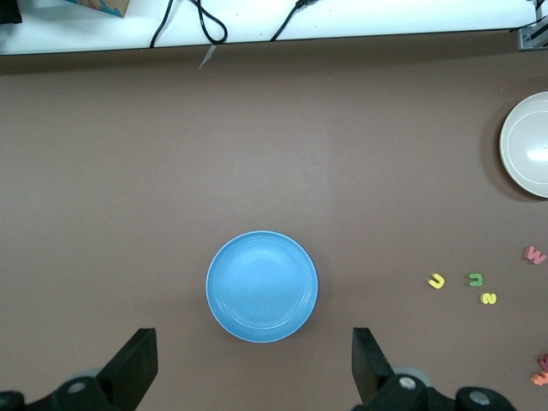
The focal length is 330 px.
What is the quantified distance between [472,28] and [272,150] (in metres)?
0.449

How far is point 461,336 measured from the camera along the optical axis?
2.000 ft

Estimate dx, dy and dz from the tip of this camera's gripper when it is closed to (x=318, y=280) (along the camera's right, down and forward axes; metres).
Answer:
(0.088, 0.069, 0.447)

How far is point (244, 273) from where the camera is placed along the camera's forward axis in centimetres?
60.3

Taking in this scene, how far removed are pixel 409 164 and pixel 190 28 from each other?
0.486m

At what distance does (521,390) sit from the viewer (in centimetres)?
60.7

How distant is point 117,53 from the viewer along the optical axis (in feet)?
2.040

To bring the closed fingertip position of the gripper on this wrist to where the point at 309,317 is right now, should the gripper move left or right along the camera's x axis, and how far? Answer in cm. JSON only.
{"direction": "right", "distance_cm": 7.1}

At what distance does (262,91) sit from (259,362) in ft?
1.649

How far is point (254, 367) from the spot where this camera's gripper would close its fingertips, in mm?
496

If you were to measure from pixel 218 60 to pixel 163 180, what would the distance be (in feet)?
0.816

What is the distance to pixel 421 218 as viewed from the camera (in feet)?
2.022

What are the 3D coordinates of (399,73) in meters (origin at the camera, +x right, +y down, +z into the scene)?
(0.233, -0.258, 0.626)

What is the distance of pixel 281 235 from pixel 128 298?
304 mm

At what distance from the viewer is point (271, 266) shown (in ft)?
1.985

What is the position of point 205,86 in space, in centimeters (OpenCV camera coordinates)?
(-13.4, -23.0, 62.1)

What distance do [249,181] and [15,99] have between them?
465mm

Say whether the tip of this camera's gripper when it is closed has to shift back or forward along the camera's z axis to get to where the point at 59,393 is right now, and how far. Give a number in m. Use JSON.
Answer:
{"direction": "back", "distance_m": 0.063}

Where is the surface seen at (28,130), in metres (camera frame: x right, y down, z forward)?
(-0.464, -0.147, 0.615)

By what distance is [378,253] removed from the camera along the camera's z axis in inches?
24.15

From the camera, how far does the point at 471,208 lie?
2.026 feet

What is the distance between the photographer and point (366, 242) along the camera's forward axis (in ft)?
2.014
